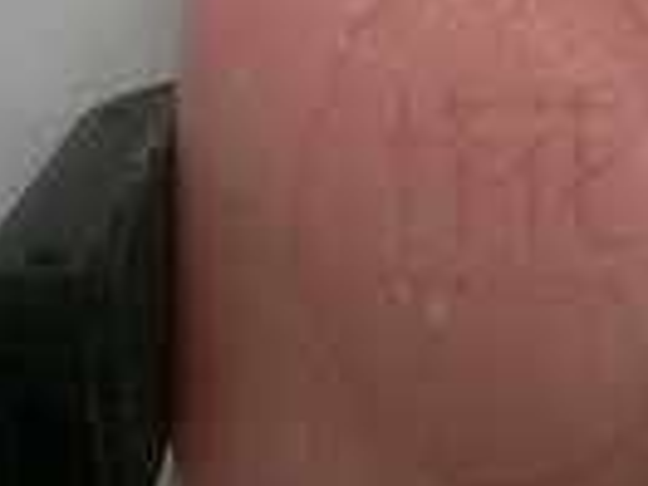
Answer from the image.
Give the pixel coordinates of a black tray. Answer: no black tray in this image
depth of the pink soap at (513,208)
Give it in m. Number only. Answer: 0.074
